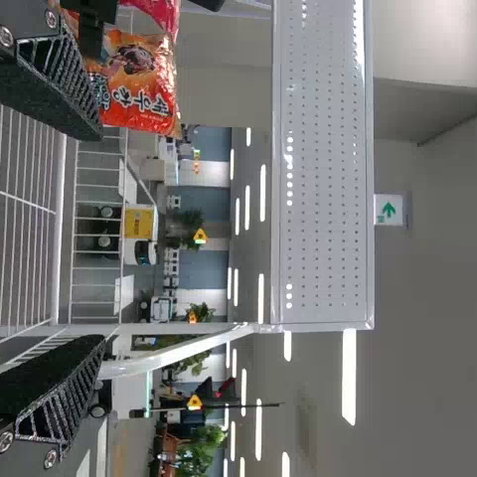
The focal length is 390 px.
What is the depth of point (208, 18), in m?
1.698
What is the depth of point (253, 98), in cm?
203.5
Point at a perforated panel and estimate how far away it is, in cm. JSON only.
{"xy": [323, 178], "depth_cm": 69.9}
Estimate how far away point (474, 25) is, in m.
1.914
